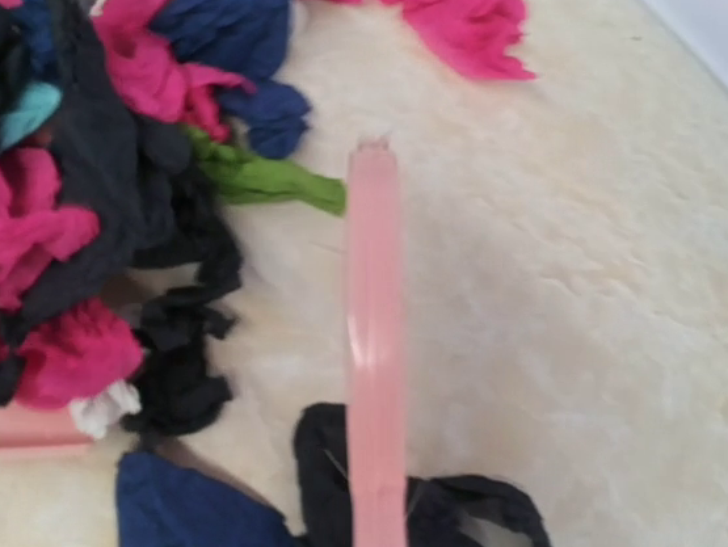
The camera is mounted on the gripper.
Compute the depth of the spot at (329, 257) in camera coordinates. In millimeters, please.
308 millimeters
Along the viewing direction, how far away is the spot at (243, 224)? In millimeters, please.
299 millimeters
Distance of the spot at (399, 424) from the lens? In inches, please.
4.3 inches
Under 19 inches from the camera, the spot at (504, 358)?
yes
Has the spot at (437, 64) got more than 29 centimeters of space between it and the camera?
yes
